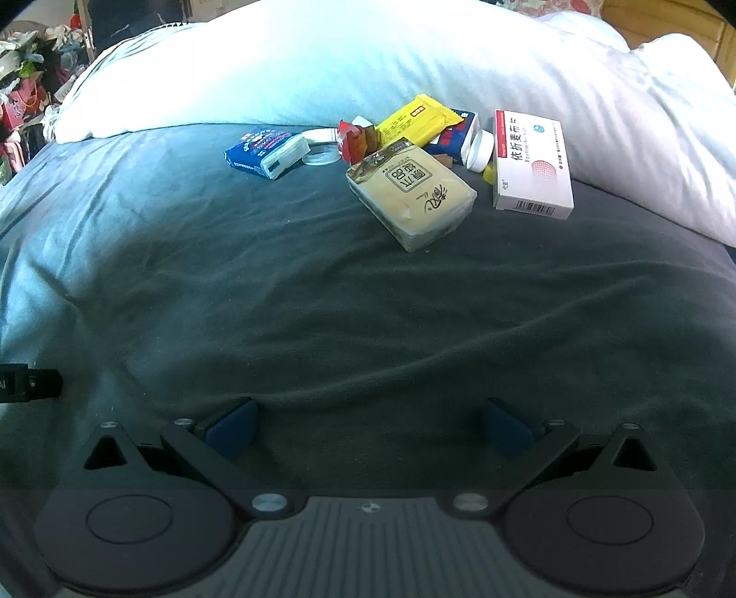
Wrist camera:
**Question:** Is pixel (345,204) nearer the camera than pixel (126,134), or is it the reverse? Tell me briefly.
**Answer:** Pixel (345,204) is closer to the camera.

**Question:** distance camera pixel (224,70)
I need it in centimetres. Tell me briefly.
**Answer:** Its depth is about 35.3cm.

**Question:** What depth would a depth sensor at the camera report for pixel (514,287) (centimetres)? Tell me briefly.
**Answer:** It's 19.8cm away.

